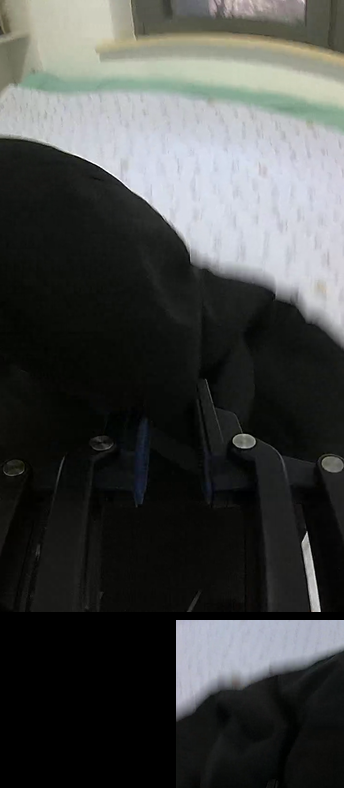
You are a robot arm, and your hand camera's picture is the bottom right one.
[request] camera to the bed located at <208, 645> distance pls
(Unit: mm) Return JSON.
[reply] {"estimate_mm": 456}
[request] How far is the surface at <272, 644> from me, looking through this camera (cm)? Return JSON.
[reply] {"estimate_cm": 47.8}
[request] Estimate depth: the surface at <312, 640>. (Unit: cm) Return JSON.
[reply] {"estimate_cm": 51.1}
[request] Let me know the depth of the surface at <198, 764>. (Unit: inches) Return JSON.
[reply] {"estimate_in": 8.8}
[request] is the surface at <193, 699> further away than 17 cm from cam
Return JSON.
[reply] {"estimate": true}
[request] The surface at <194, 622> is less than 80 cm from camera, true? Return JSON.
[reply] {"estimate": true}
